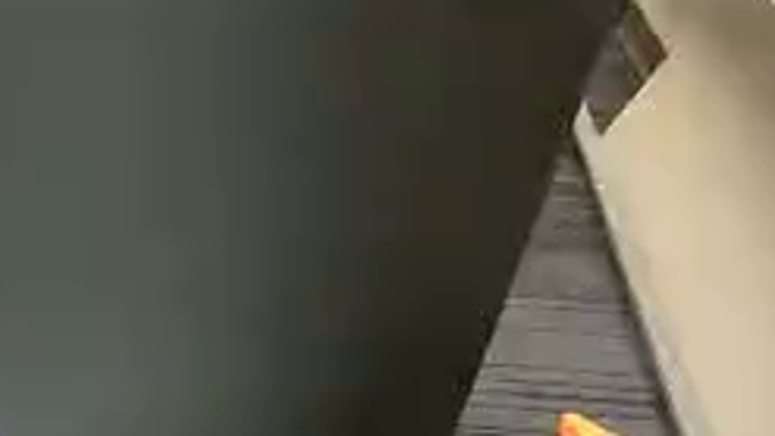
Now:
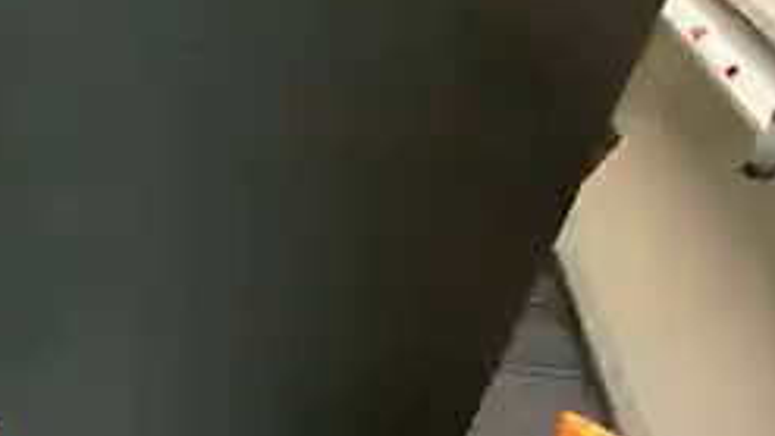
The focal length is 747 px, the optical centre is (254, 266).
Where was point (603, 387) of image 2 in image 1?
[640, 318]
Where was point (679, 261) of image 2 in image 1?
[721, 183]
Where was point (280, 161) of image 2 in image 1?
[234, 81]
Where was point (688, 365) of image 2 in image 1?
[729, 292]
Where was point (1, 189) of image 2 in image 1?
out of view
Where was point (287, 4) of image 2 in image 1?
out of view
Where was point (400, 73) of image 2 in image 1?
out of view
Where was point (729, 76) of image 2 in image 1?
out of view
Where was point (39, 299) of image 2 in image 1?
out of view
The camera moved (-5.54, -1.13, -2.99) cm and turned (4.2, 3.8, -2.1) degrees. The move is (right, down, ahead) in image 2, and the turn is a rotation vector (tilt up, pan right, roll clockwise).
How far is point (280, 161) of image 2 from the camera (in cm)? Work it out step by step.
In image 1: (234, 81)
Lens distortion: small
With the camera's turn undone = (234, 81) rotated by (-4.2, -3.8, 2.1) degrees = (191, 136)
Disparity in x = 191 - 280 = -89 px
Pixels from centre = 191 - 254 = -63 px
Depth = (focal length · move right - pixels from centre · move ahead) / disparity = (747 · (-5.54) - (-63) · (-2.99)) / (-89) = (-4138.38 - 188.37) / (-89) = -4326.75 / (-89) = 48.6 cm
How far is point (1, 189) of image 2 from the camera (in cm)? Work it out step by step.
In image 1: out of view, so can't triangulate
Estimated depth ≈ 41.8 cm
